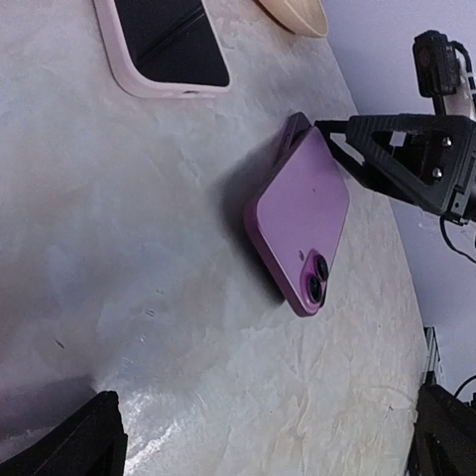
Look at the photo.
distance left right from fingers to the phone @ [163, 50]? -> It's 47 millimetres to the left.
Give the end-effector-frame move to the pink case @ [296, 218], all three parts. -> 16 millimetres to the right, 14 millimetres up and 112 millimetres forward to reach the pink case @ [296, 218].
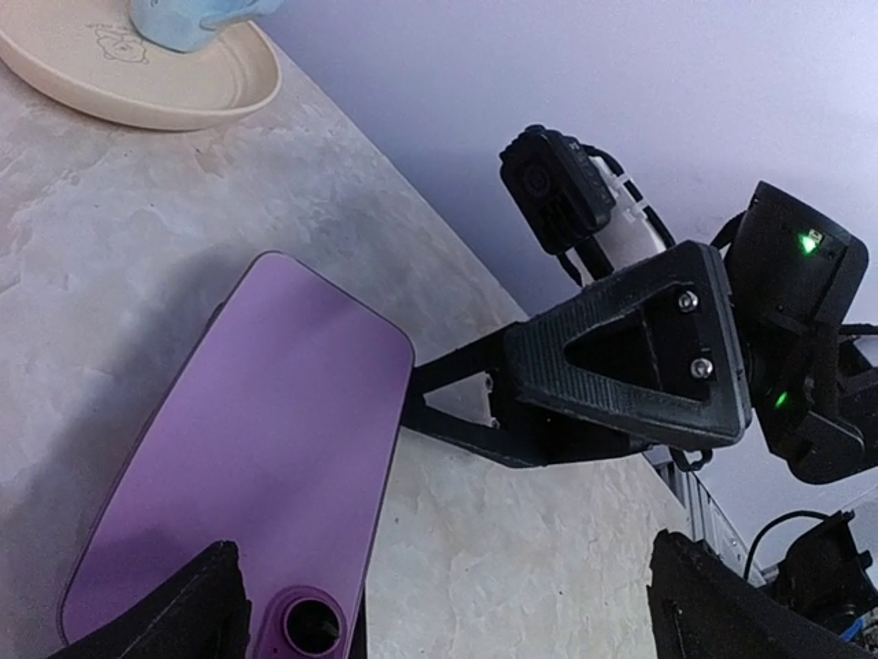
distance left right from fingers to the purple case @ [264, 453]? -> It's 49 millimetres to the left.
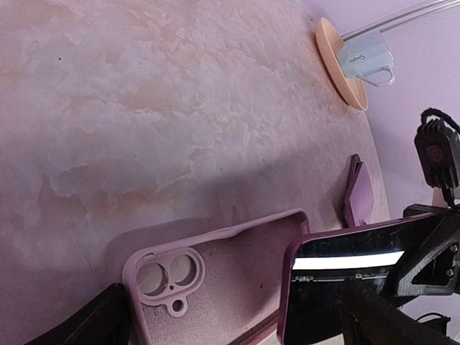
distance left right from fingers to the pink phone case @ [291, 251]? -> It's 28 millimetres to the right.
